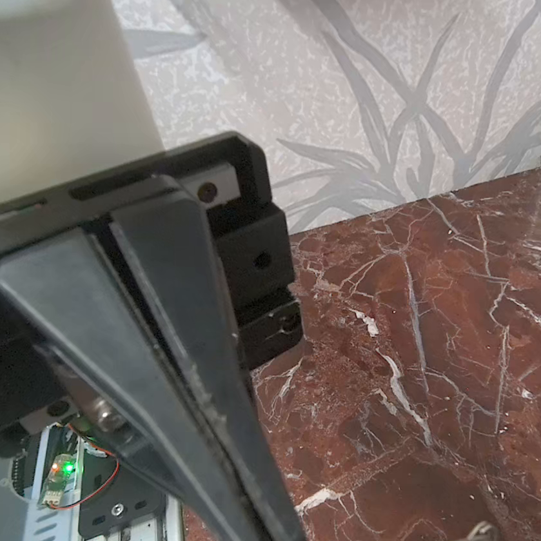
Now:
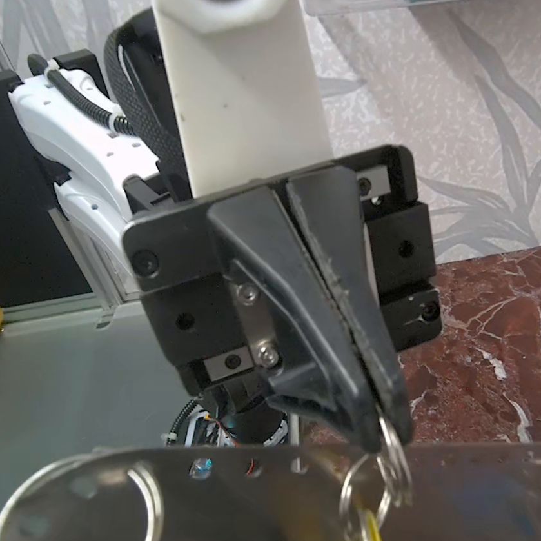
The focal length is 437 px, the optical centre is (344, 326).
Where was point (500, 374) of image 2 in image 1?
[373, 331]
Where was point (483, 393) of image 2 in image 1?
[358, 352]
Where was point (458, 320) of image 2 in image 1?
[331, 283]
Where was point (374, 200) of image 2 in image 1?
moved
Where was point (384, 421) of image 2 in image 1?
moved
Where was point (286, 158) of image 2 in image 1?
moved
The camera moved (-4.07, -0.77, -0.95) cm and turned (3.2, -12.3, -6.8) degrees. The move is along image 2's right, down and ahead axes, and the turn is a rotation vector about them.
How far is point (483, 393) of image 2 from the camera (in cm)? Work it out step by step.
Match in image 1: (358, 352)
Lens distortion: small
Without the rotation = (358, 352) rotated by (-3.2, 12.3, 6.8) degrees = (449, 385)
Shift in x = 449 - 483 = -34 px
Pixels from centre = 449 - 344 = 105 px
Depth = (focal length · move right - pixels from centre · move ahead) / shift = (437 · (-4.07) - 105 · (-0.95)) / (-34) = (-1778.59 - (-99.75)) / (-34) = -1678.84 / (-34) = 49.4 cm
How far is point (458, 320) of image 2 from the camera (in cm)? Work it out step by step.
Match in image 1: (331, 283)
Lens distortion: small
Without the rotation = (331, 283) rotated by (-3.2, 12.3, 6.8) degrees = (429, 311)
Shift in x = 429 - 458 = -29 px
Pixels from centre = 429 - 344 = 85 px
Depth = (focal length · move right - pixels from centre · move ahead) / shift = (437 · (-4.07) - 85 · (-0.95)) / (-29) = (-1778.59 - (-80.75)) / (-29) = -1697.84 / (-29) = 58.5 cm
